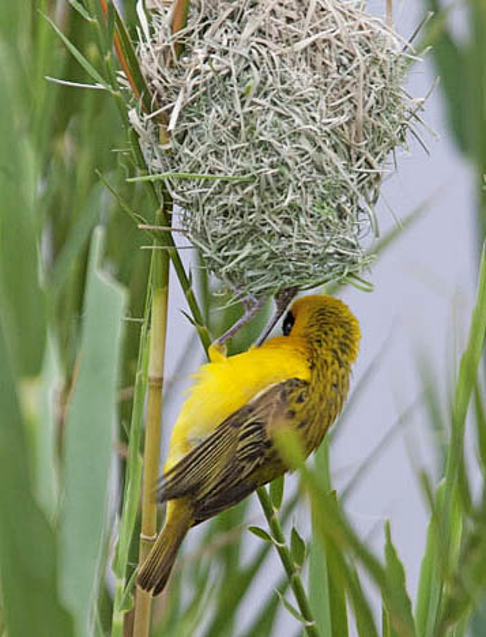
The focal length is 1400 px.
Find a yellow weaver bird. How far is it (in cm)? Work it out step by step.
Pixel: (252, 421)
Endpoints: (138, 581), (345, 306)
Apparent span = √((345 - 138)² + (581 - 306)²) = 344 px
True span ≈ 12.8 cm
Distance = focal length · true span / apparent span = 1400 · 12.8 / 344 = 52.1 cm
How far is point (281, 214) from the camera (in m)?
0.511
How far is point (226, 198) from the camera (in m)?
0.503
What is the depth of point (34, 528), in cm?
35.1
